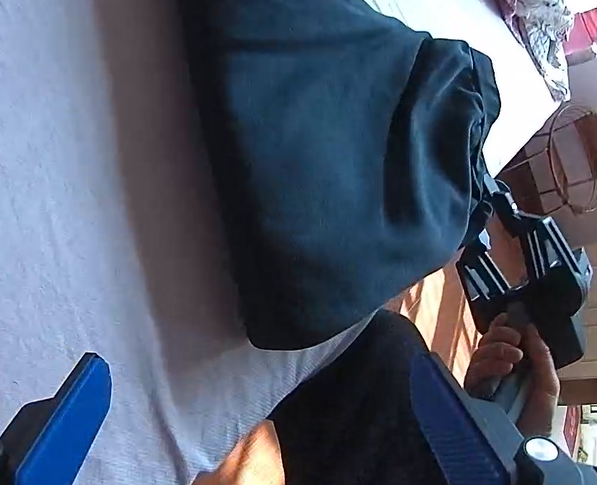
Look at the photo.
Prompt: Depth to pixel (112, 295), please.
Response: 6.9 inches

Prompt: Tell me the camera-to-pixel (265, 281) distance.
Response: 8.5 inches

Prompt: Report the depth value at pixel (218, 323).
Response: 8.5 inches

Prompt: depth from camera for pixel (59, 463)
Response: 2.9 inches

